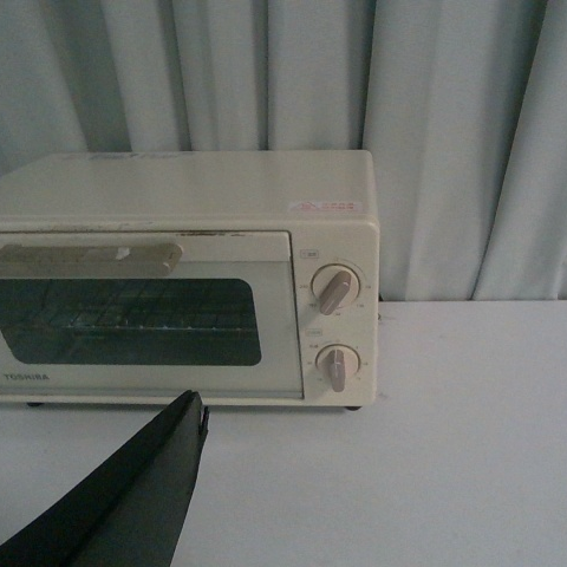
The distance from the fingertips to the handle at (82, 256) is 29.4 cm.
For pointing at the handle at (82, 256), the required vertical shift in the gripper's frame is down.
